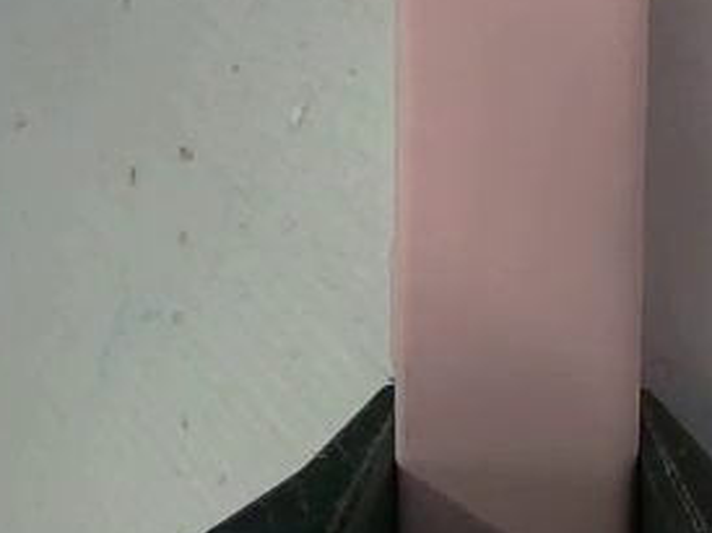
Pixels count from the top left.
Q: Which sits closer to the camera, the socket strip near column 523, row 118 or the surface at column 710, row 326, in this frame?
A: That's the socket strip near column 523, row 118.
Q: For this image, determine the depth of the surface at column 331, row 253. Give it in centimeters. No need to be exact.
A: 18 cm, roughly.
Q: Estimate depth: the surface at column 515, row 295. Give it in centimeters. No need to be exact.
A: 11 cm or so.
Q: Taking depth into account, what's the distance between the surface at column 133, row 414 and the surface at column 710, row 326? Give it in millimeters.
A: That's roughly 124 mm.
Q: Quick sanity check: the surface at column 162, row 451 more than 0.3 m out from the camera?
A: Nope.
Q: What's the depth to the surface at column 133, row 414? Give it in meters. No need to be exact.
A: It's 0.22 m away.
